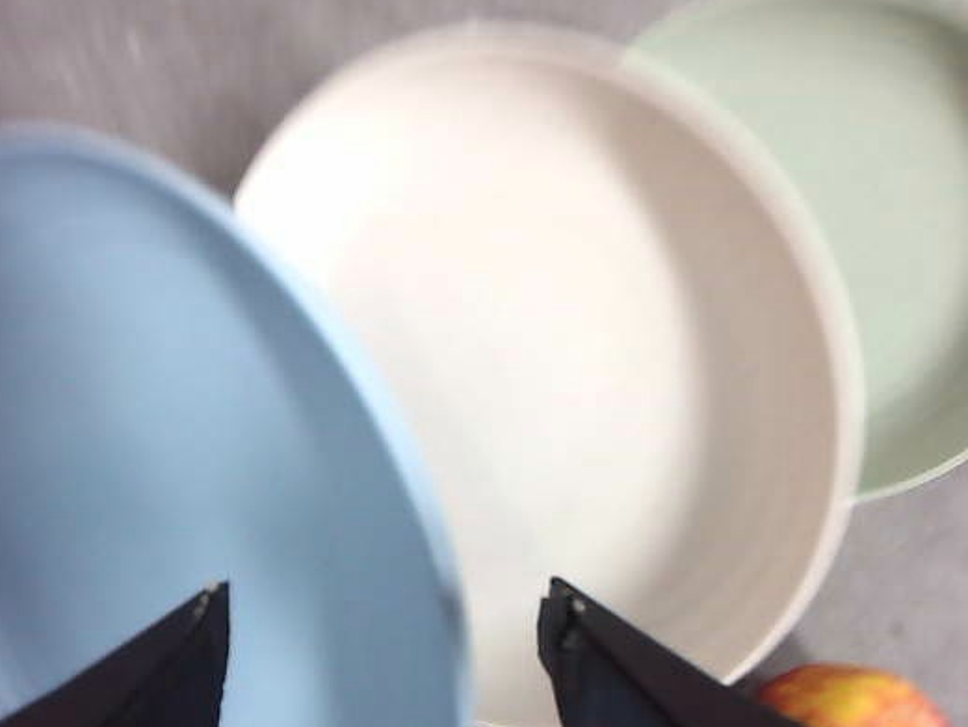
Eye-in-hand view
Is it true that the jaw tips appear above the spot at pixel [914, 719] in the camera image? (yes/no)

Yes.

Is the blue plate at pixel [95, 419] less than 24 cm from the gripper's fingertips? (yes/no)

Yes.

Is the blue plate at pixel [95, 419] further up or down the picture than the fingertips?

Up.

